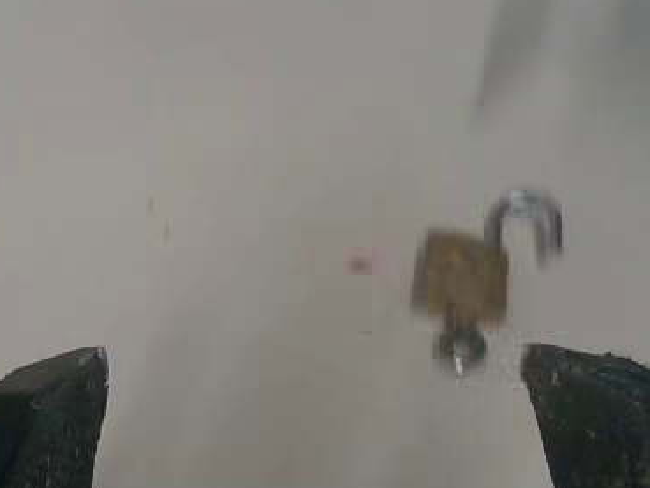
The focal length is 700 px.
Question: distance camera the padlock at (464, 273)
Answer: 21.0 cm

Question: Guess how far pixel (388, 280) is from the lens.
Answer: 20.9 cm

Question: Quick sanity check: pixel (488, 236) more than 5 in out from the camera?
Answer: Yep

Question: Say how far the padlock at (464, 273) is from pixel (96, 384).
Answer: 13.7 cm

